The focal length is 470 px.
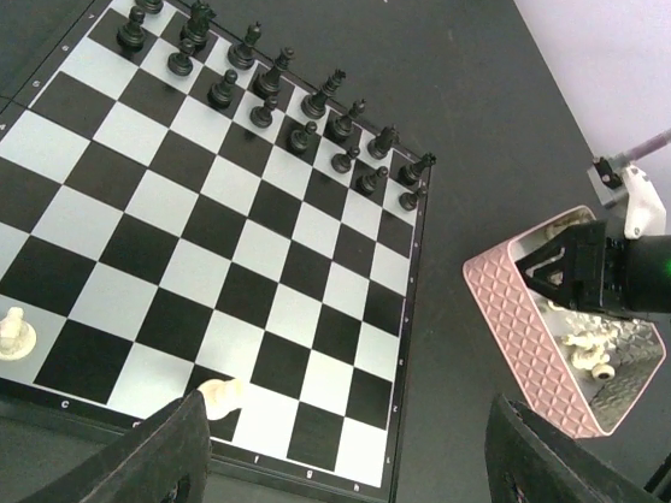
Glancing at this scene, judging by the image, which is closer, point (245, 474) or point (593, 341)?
point (245, 474)

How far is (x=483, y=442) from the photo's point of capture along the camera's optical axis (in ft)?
1.147

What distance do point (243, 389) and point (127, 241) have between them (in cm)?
10.2

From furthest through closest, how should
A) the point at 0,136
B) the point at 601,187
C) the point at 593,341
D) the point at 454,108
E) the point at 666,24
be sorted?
the point at 666,24, the point at 454,108, the point at 593,341, the point at 601,187, the point at 0,136

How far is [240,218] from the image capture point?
0.291m

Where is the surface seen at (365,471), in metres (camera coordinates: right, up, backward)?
(0.018, -0.129, -0.273)

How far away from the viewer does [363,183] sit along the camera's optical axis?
353 mm

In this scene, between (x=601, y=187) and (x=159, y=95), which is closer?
(x=159, y=95)

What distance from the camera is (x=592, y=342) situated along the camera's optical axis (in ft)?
1.468

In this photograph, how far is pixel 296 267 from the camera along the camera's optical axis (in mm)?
300

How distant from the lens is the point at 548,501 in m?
0.065

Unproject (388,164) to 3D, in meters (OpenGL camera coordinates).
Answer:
(0.043, 0.071, -0.385)

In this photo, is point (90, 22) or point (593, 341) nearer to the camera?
point (90, 22)

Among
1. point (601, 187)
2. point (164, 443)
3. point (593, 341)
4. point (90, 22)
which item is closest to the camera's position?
point (164, 443)

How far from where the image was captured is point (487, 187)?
0.481 metres

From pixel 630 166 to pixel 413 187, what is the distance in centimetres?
16.8

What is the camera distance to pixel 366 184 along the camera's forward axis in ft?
1.162

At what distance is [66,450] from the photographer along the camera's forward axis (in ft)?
0.701

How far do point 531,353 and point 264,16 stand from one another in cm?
35.3

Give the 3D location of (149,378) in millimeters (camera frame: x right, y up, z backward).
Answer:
(-90, -62, -230)

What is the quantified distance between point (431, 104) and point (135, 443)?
468 mm

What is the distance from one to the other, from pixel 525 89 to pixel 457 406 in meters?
0.457

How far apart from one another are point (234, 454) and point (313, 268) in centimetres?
12.0
